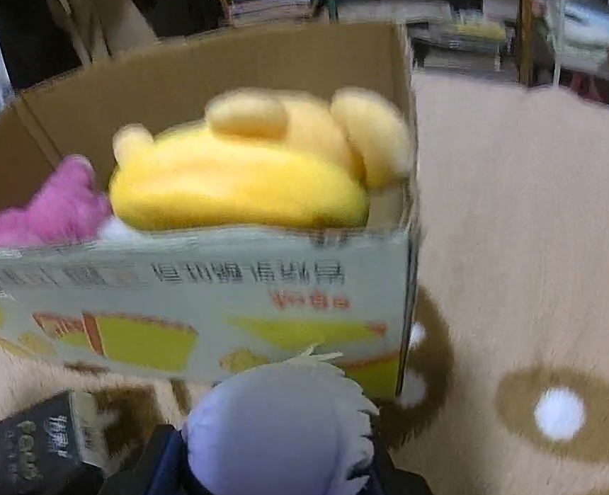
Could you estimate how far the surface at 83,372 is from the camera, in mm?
It's about 222 millimeters away.
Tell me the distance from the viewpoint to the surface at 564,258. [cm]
The camera is 21.9 centimeters from the surface at 564,258.
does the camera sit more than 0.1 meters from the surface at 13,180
yes
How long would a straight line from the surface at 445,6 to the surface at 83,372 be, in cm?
It's about 101.0 centimeters.
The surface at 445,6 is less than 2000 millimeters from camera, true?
yes
